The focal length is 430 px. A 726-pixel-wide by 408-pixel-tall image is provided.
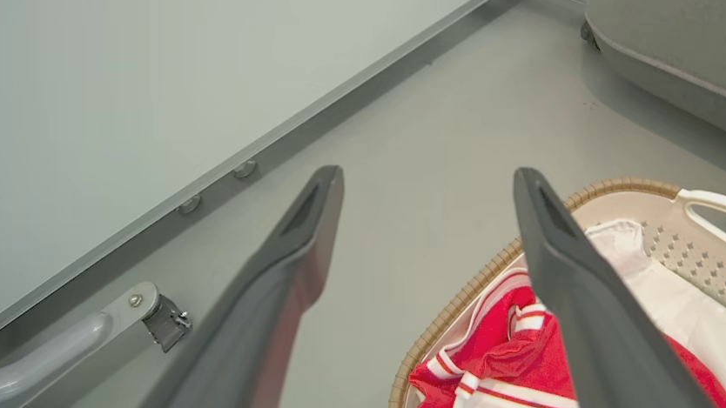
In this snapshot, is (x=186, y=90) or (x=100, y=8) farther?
(x=186, y=90)

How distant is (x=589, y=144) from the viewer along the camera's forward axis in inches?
21.46

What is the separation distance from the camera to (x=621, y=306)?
0.073m

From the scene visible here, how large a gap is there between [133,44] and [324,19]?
0.768 feet

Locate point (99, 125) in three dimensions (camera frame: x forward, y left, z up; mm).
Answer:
(530, 309, 94)

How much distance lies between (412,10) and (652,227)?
18.39 inches

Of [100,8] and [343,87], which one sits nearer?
[100,8]

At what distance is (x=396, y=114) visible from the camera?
70.1 centimetres

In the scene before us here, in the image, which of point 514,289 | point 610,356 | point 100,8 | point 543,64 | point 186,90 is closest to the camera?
point 610,356

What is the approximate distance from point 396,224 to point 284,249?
49.8 cm

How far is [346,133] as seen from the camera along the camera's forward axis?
715mm

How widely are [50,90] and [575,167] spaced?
62.7cm

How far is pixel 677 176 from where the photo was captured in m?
0.478

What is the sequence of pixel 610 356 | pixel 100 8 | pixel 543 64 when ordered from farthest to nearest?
pixel 543 64, pixel 100 8, pixel 610 356

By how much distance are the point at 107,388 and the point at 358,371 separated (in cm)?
34.6

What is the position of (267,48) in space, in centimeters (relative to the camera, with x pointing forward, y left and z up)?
(57.1, 12.4, 20.8)

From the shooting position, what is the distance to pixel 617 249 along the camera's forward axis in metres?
0.386

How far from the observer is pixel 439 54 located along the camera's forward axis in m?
0.746

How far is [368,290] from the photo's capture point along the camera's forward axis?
0.544 metres

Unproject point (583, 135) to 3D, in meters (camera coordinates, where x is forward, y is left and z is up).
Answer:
(0.558, -0.311, 0.098)

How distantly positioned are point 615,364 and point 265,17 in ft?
1.872

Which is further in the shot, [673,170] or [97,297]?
[97,297]

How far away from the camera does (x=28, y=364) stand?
0.519 meters
